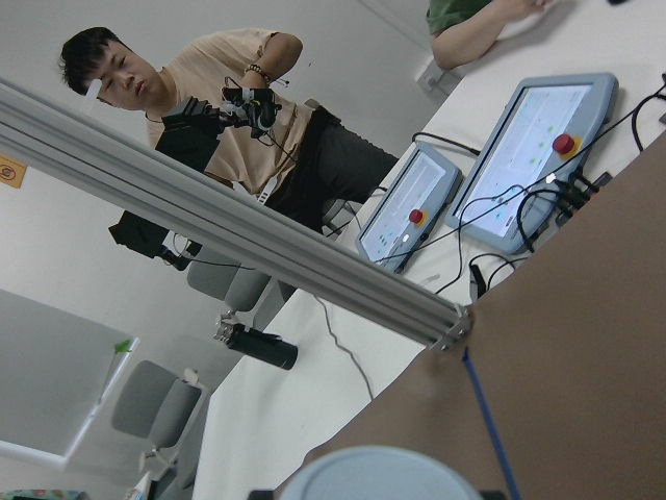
Prompt: Check: the surface at (613, 305) nearer than 1 m to camera? (Y/N)
Response: Y

Prompt: Check: the surface at (204, 470) nearer than 2 m to camera? (Y/N)
Response: Y

Prompt: Check: the surface at (425, 84) nearer than 5.7 m to camera? (Y/N)
Response: Y

Prompt: Check: the surface at (247, 414) nearer than 0.64 m to camera? (Y/N)
Response: N

Prompt: Check: the surface at (318, 163) nearer than 0.66 m to camera? (Y/N)
Response: N

Prompt: Check: the surface at (225, 457) nearer than 0.8 m to camera? (Y/N)
Response: N

Prompt: Compute the depth of the surface at (94, 141) in camera coordinates.
Response: The camera sees the surface at (94, 141) at a depth of 0.43 m.

Prompt: Distance from the surface at (94, 141) to the surface at (613, 305)?
Response: In the real scene, the surface at (613, 305) and the surface at (94, 141) are separated by 0.51 m, point to point.

